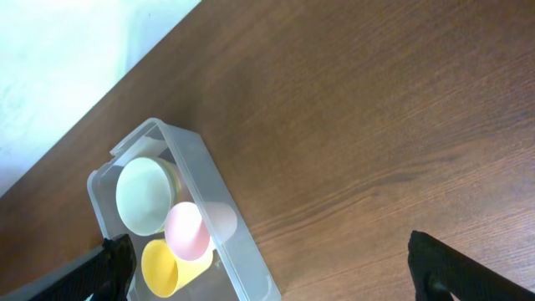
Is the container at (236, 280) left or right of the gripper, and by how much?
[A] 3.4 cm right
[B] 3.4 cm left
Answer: [B] 3.4 cm left
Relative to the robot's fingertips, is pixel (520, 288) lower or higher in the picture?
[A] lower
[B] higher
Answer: [A] lower
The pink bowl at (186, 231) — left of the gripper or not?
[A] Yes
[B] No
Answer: [A] Yes
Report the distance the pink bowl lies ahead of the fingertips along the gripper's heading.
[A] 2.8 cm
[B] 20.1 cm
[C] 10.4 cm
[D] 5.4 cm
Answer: [B] 20.1 cm
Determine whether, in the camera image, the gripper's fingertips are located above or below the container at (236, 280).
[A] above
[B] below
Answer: [A] above
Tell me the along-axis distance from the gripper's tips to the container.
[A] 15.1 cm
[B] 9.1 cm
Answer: [A] 15.1 cm
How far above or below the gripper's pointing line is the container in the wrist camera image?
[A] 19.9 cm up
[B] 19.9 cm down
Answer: [B] 19.9 cm down
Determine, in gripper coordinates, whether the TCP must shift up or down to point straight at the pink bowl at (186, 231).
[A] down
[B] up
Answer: [A] down
